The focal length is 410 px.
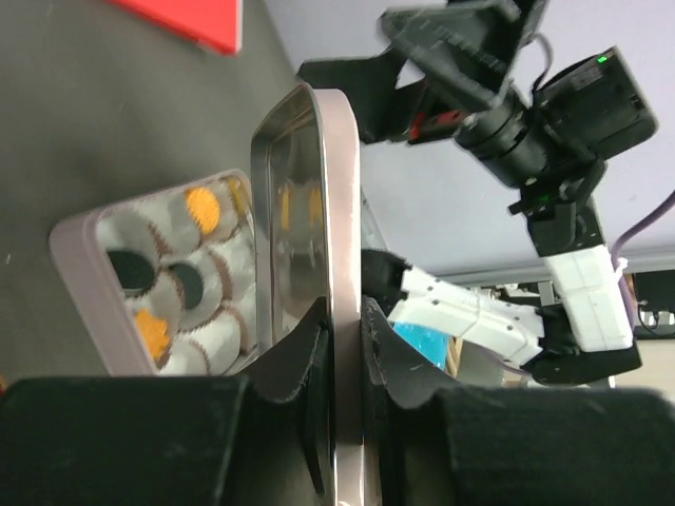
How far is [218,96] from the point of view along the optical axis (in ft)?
1.62

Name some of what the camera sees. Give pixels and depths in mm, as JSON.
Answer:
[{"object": "lid", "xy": [343, 211], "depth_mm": 114}]

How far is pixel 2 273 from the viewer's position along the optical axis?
27.6cm

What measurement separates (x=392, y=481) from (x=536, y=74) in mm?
666

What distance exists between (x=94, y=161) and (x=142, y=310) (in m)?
0.13

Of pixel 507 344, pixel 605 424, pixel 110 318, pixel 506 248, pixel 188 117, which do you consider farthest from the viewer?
pixel 506 248

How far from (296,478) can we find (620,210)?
0.78 meters

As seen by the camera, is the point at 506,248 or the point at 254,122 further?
the point at 506,248

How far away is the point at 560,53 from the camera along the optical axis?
570 millimetres

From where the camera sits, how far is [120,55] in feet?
1.24

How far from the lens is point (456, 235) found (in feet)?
2.79

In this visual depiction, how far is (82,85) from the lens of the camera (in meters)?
0.34

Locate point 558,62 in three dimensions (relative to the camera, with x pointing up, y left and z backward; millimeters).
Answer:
(270, -305, -577)

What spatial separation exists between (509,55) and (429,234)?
63.5 centimetres

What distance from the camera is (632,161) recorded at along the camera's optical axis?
24.52 inches

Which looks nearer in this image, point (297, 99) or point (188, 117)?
point (297, 99)

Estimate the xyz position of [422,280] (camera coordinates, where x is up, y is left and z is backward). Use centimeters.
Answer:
(-3.4, -10.1, -52.4)

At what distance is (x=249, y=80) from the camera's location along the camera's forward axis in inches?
21.70
